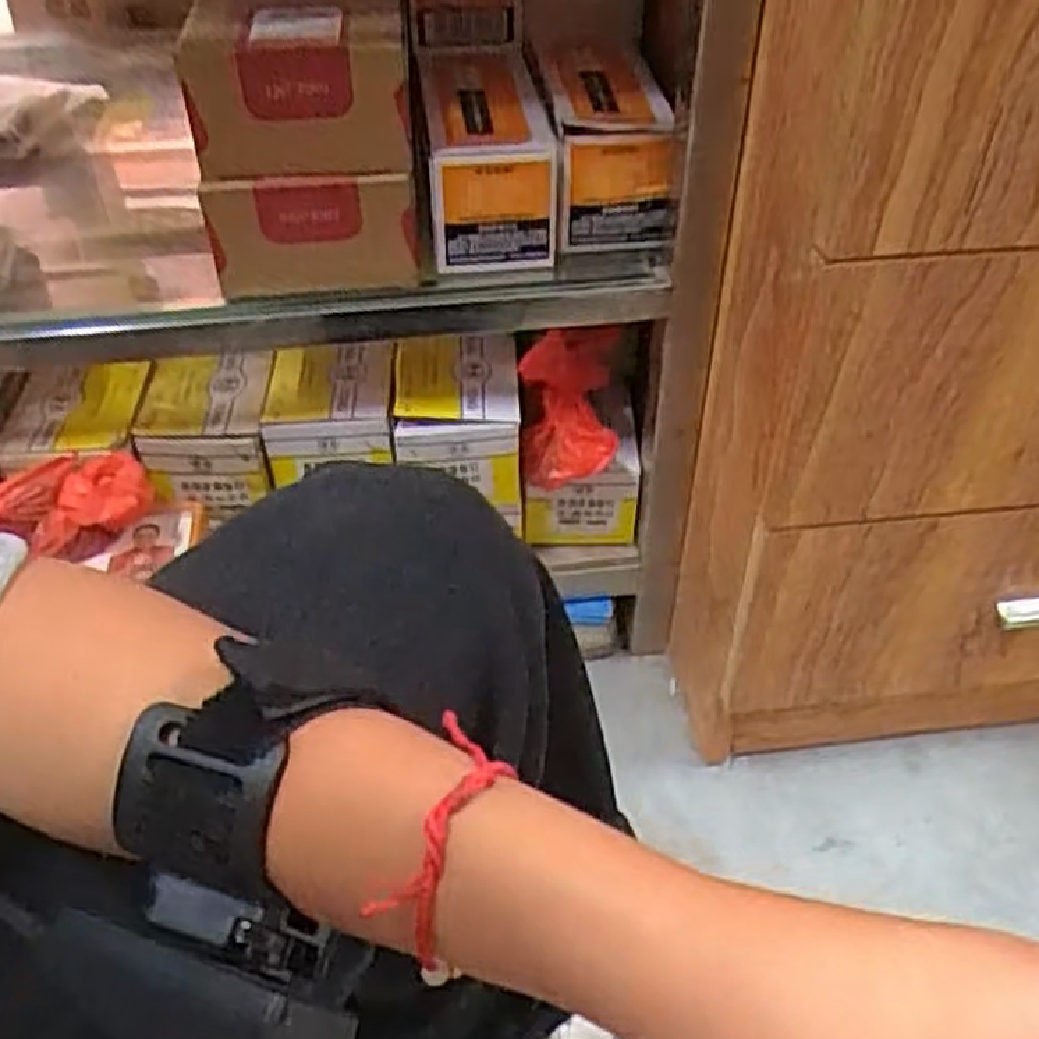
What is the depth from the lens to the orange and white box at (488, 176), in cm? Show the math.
Opposite edges: (484, 51), (502, 272)
Actual size across the view ≈ 14.0 cm
Apparent size = sqrt((502 - 484)^2 + (272 - 51)^2) = 222 px
Focal length ≈ 1060 px
Depth = focal length * actual size / apparent size = 1060 * 14.0 / 222 = 66.8 cm
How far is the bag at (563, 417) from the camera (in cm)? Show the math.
Opposite edges: (558, 329), (558, 488)
Actual size across the view ≈ 11.0 cm
Apparent size = 488 - 329 = 159 px
Depth = focal length * actual size / apparent size = 1060 * 11.0 / 159 = 73.3 cm
